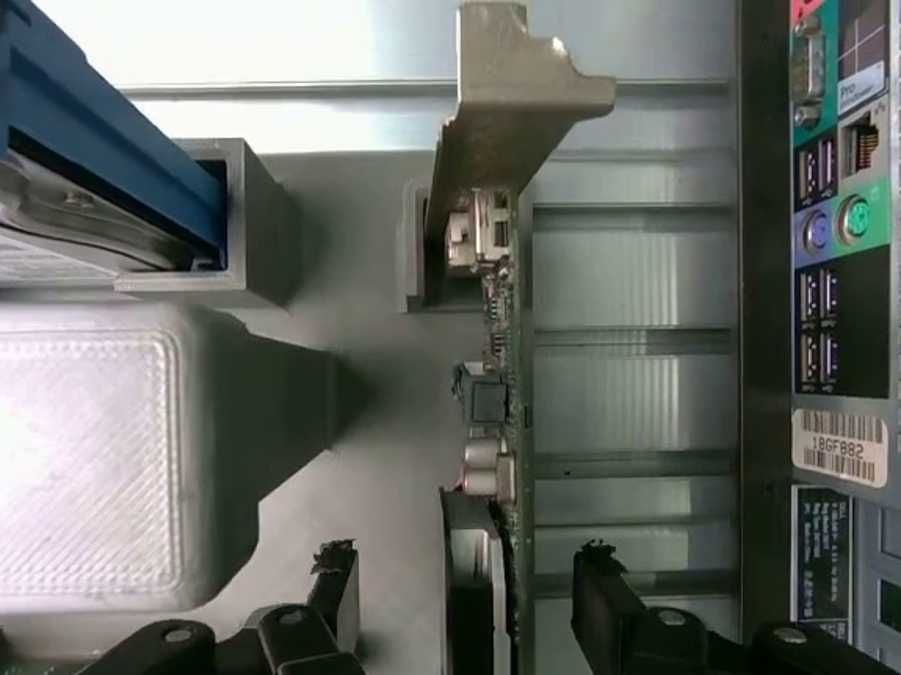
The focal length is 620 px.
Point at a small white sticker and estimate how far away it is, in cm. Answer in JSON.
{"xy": [837, 445], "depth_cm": 16.3}
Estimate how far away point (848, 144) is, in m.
0.16
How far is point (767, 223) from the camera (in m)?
0.18
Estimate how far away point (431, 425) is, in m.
0.20
